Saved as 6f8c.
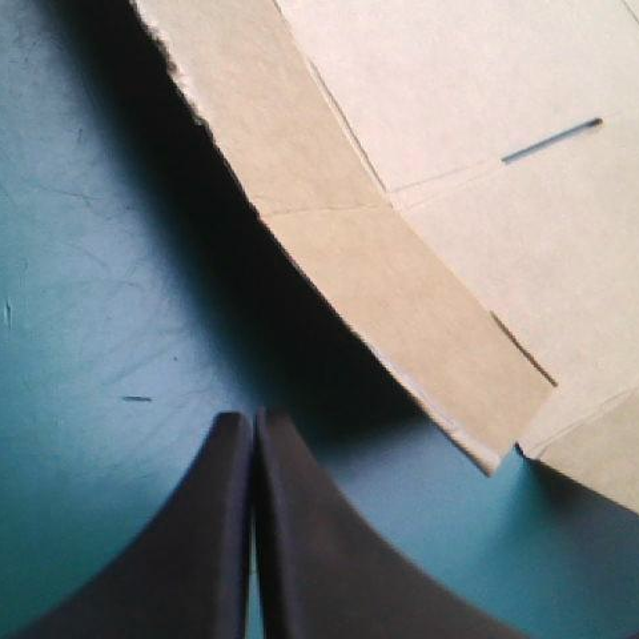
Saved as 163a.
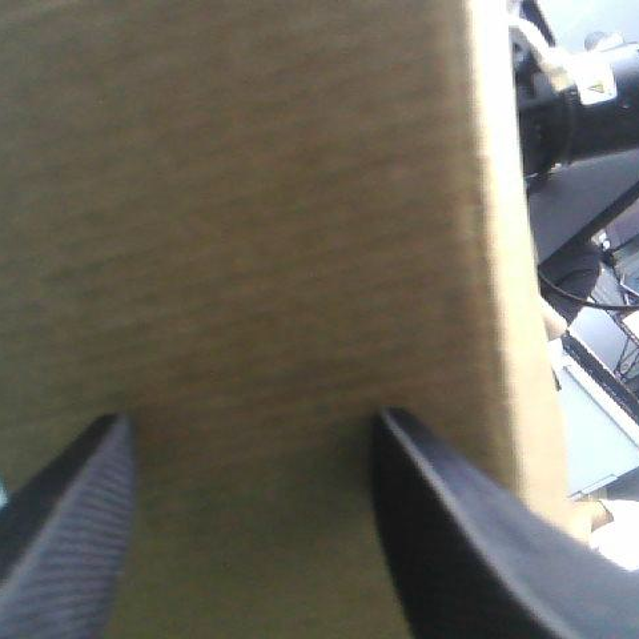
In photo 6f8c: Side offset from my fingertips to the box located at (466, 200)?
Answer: Right by 89mm
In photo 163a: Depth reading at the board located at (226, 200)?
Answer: 107mm
